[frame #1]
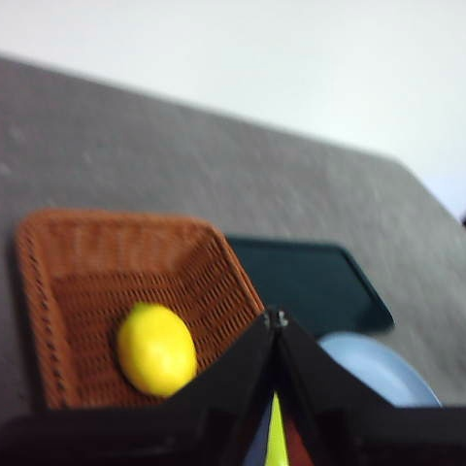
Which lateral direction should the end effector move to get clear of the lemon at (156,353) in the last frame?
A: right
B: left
A: right

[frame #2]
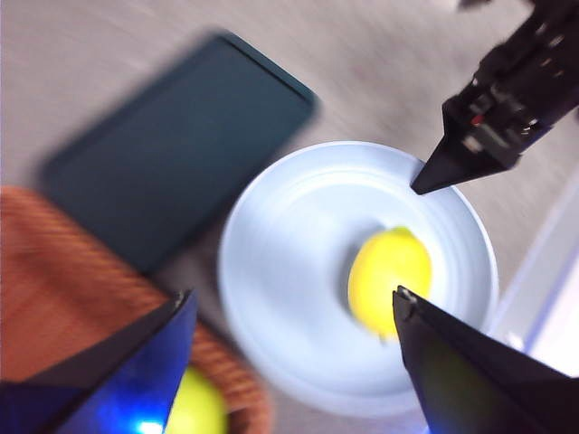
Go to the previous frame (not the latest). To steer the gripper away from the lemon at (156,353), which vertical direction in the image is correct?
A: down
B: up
B: up

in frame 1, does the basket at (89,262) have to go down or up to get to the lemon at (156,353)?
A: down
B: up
A: down

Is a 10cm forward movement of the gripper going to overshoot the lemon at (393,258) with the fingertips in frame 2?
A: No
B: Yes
A: No

